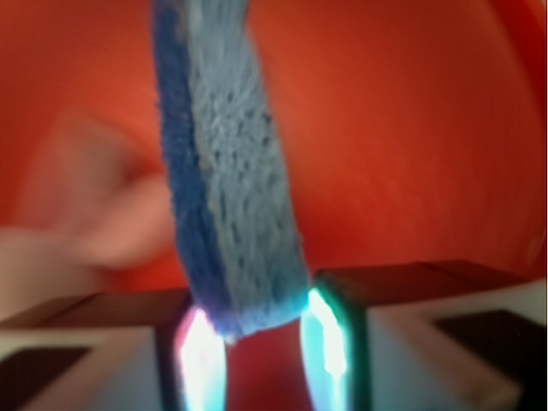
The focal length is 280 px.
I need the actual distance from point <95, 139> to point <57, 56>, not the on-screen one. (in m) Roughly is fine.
Just about 0.03 m.
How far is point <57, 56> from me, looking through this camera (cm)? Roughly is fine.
Close to 9 cm.
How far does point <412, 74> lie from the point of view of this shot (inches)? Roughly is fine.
About 3 in from the camera.
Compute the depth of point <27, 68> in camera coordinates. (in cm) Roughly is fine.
9 cm, roughly.
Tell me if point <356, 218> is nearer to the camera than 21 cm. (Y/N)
Y
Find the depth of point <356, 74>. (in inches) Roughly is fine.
Maybe 4 in.
